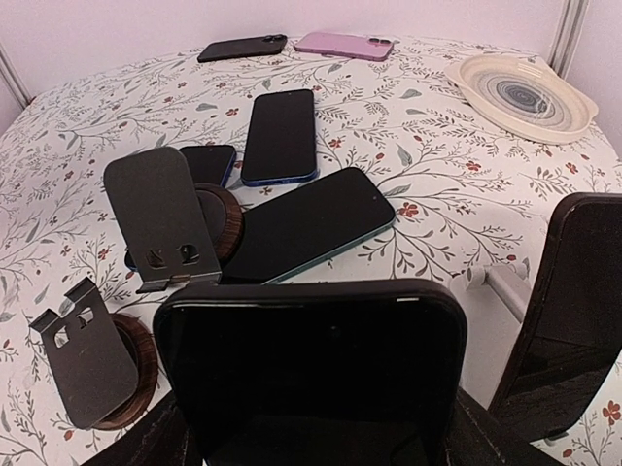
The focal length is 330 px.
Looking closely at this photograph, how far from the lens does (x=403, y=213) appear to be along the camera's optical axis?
0.864 ft

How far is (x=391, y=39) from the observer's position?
46.9cm

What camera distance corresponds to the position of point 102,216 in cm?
29.8

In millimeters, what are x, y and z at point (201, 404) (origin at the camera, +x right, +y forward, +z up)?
(-28, 72, -44)

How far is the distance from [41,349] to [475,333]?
0.35 meters

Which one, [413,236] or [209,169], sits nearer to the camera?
[413,236]

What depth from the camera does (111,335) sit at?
0.632ft

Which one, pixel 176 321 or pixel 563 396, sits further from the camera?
pixel 563 396

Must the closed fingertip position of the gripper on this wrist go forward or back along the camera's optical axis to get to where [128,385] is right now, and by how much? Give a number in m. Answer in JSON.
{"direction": "forward", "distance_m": 0.078}

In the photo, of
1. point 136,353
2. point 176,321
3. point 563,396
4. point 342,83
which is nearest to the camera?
point 176,321

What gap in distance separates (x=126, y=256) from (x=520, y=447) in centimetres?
29.0

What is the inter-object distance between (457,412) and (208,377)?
64 mm

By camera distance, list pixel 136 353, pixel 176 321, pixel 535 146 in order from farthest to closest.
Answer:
1. pixel 535 146
2. pixel 136 353
3. pixel 176 321

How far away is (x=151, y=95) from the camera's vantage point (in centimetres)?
43.6

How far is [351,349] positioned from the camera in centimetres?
6.6

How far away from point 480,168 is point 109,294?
0.36m

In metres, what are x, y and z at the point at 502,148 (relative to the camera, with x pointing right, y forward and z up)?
(0.200, 0.301, 0.087)

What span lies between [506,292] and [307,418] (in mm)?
153

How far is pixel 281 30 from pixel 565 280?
558 mm

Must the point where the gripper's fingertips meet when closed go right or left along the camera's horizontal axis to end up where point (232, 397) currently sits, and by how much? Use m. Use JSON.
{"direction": "left", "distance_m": 0.021}

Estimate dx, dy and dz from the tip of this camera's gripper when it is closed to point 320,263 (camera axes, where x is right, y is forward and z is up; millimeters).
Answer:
(4, 150, 28)

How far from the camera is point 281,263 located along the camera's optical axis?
0.777 ft

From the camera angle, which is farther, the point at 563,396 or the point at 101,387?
the point at 101,387

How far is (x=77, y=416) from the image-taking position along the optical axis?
15.6cm

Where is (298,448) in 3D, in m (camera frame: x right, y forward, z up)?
(-0.004, 0.075, -0.058)

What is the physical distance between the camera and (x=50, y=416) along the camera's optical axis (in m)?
0.18

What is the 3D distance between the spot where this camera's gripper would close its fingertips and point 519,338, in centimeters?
8.6
